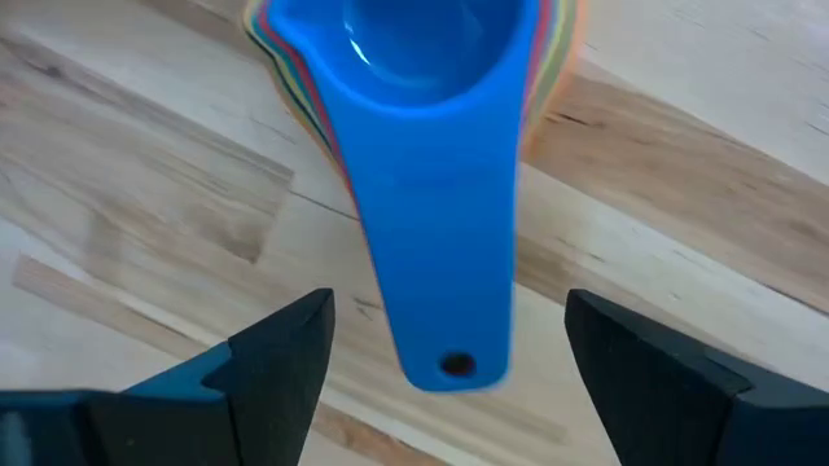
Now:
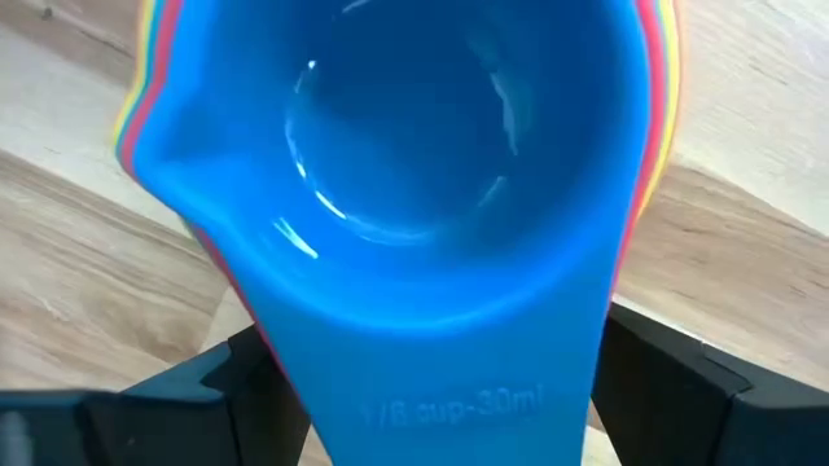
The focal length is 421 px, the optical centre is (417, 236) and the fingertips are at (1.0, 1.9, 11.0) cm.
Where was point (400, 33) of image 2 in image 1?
out of view
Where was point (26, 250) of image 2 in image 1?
[144, 168]
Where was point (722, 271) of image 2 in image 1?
[668, 175]
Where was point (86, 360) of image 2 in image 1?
[177, 254]
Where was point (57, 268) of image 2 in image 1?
[165, 182]
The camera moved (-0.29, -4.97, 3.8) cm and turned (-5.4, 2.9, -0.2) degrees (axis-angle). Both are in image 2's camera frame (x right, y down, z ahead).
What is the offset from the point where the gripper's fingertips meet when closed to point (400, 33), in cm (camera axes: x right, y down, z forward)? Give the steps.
Match in image 1: out of view, so can't triangulate
Depth: about 10.1 cm
Right of the camera = (x - centre x) * depth / focal length = (400 - 417) * 10.1 / 421 = -0.4 cm
Down from the camera = (y - centre y) * depth / focal length = (33 - 236) * 10.1 / 421 = -4.9 cm
From the fingertips = (right, down, depth) - fingertips = (-0.4, -4.9, 10.1) - (1.0, 1.9, 11.0) = (-1.4, -6.8, -0.9) cm
Would closing now pinch that exact spot? no
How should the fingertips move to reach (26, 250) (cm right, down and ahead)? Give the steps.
Match in image 1: (144, 168)
Lens distortion: small
Without the rotation = (144, 168) rotated by (5.4, -2.9, 0.2) degrees = (107, 122)
Shift in y = 122 - 250 = -128 px
Pixels from centre = 122 - 236 = -114 px
Depth = (focal length * move down - pixels from centre * move ahead) / shift = (421 * (-4.97) - (-114) * 3.8) / (-128) = (-2092.37 - (-433.2)) / (-128) = -1659.17 / (-128) = 13.0 cm
Right of the camera = (x - centre x) * depth / focal length = (26 - 417) * 13.0 / 421 = -12.1 cm
Down from the camera = (y - centre y) * depth / focal length = (250 - 236) * 13.0 / 421 = 0.4 cm
From the fingertips = (right, down, depth) - fingertips = (-12.1, 0.4, 13.0) - (1.0, 1.9, 11.0) = (-13.1, -1.5, 2.0) cm
Would closing now pinch that exact spot? no
